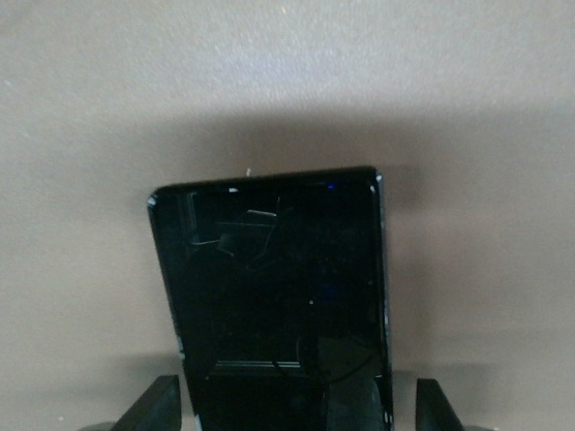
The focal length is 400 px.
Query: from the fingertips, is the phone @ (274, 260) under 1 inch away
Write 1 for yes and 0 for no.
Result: 0
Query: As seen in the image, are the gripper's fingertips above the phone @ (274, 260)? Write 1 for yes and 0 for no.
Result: 0
